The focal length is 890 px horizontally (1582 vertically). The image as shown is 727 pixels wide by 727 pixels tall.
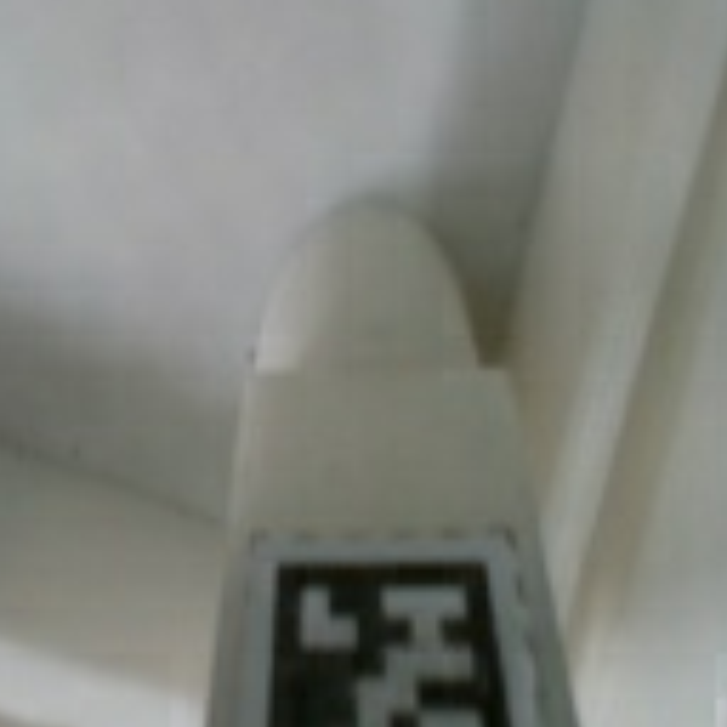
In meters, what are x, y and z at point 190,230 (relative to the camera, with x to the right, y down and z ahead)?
(-0.024, -0.010, 0.123)

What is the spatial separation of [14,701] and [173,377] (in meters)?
0.03

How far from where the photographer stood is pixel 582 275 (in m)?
0.11

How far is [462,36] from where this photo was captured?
0.12 m

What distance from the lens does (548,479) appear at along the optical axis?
4.36 inches

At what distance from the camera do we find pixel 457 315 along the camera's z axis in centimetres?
11.8

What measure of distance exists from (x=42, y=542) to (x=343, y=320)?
0.147 ft

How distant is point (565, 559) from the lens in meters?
0.11

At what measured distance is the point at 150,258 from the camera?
0.12m

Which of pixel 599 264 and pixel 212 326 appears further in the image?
pixel 212 326

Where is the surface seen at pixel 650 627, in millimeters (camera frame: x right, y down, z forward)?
(36, 19, 114)

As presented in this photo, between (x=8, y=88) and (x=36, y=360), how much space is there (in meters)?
0.02

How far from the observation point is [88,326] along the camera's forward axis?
4.90 inches

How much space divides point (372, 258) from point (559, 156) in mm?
26

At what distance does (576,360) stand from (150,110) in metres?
0.06

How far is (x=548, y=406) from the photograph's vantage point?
11.3 cm

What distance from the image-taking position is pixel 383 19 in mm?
118

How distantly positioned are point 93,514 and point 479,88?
6.3cm

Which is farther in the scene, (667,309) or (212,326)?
(212,326)

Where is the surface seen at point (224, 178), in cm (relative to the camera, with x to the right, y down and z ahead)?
(-1.9, -1.4, 12.1)
